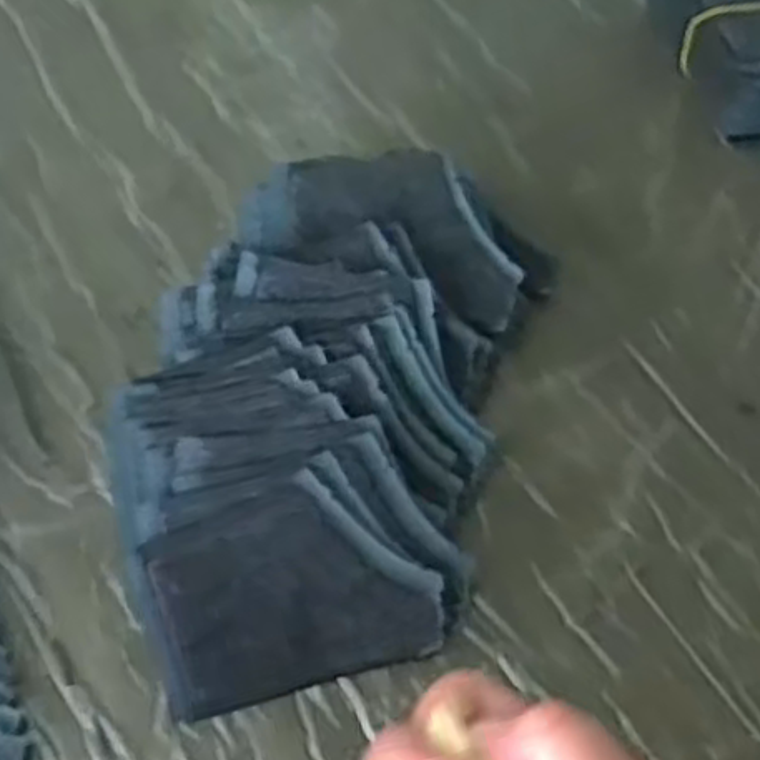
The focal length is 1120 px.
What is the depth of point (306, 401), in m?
0.420
